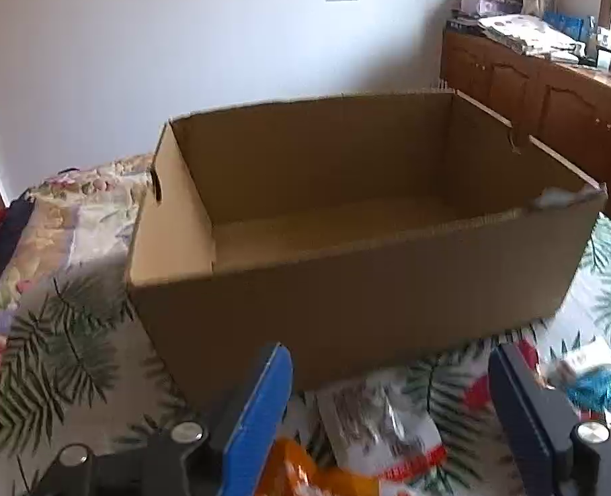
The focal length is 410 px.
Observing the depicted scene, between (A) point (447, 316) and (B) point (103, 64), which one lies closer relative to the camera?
(A) point (447, 316)

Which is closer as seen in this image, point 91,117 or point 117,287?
point 117,287

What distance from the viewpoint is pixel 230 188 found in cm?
41.9

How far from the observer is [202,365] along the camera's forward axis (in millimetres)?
232

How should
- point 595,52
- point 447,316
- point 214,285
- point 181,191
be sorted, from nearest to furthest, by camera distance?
point 214,285 < point 447,316 < point 181,191 < point 595,52

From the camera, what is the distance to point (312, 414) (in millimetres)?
258

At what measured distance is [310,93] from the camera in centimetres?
201.8

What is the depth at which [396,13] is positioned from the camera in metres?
1.843

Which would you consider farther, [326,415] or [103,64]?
[103,64]

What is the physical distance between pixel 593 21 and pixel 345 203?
5.768 ft

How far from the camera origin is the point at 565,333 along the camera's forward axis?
0.283m

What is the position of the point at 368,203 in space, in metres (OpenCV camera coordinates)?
(0.070, -0.050, 0.454)

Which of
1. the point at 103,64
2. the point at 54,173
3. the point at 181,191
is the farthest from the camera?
the point at 54,173

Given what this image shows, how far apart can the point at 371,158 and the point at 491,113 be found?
0.444ft

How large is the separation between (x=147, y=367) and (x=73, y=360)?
76 mm

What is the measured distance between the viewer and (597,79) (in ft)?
3.622

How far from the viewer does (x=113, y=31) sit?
1568 millimetres

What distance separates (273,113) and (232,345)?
0.241 m

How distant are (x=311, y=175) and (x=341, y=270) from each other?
0.239 m

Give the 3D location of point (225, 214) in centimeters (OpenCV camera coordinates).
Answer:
(-8.6, -3.5, 43.4)

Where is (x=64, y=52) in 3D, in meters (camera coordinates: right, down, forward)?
(-1.184, -0.883, 1.542)

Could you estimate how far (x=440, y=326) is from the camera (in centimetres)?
26.0

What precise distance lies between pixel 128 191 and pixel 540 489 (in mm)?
1135
